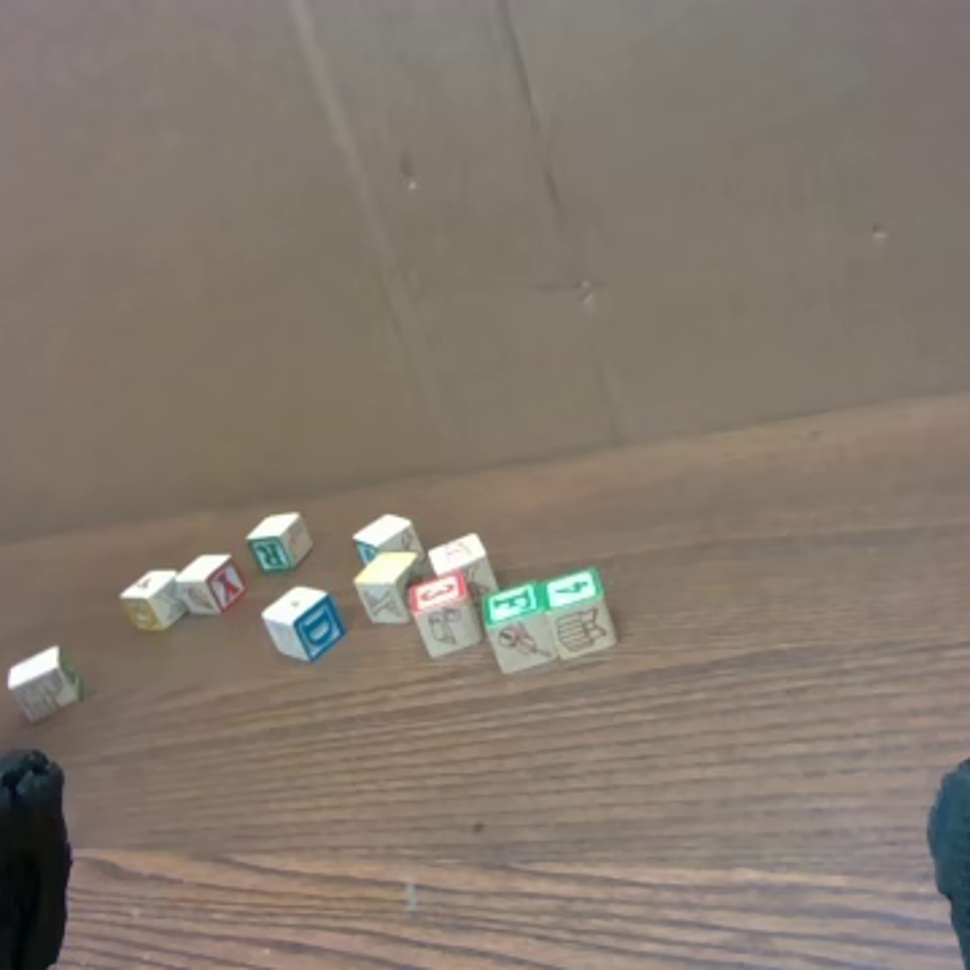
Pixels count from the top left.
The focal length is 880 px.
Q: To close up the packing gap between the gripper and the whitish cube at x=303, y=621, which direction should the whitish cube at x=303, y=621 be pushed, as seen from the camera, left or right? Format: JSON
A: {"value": "right"}
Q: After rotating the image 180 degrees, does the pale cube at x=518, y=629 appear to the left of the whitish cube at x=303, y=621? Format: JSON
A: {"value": "yes"}
